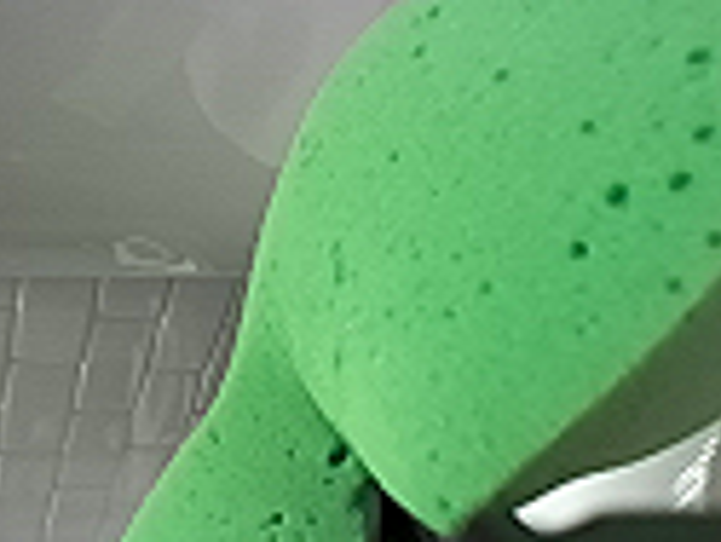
**Question:** Which has the larger depth value, the surface at (54,83) or the surface at (325,37)?
**Answer:** The surface at (325,37)

**Question:** Which is nearest the camera out of the surface at (250,141) and the surface at (66,406)?
**Answer:** The surface at (250,141)

**Question:** Give the depth of the surface at (49,366) relative to the camera.
**Answer:** 0.597 meters

**Question:** Give the depth of the surface at (2,193) relative to the camera.
**Answer:** 0.295 meters

